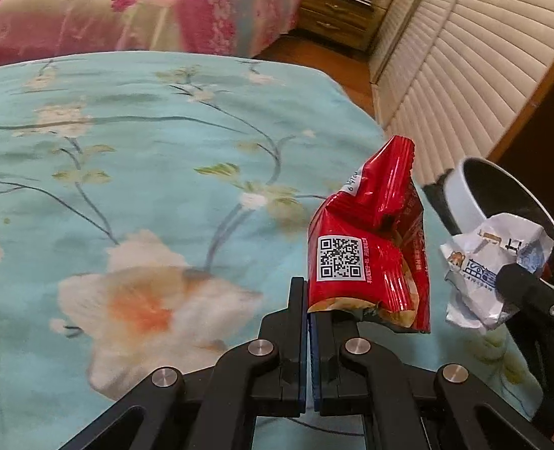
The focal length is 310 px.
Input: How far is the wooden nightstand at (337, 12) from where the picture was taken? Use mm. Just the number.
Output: 1723
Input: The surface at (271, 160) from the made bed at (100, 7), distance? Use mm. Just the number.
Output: 578
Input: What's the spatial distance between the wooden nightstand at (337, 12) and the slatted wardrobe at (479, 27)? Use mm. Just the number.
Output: 1366
